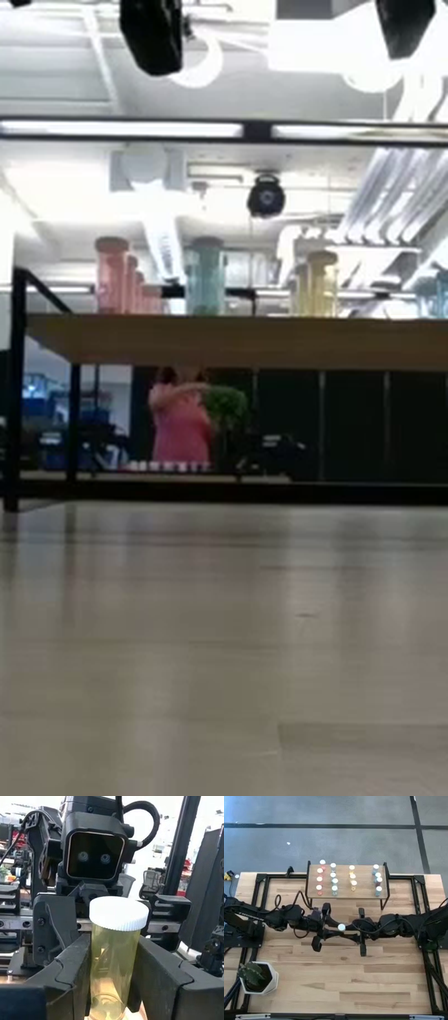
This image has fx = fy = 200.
Prompt: Tell the distance of the fingers tips to the yellow bottle seen at (115, 959). [inches]
Response: 0.7 inches

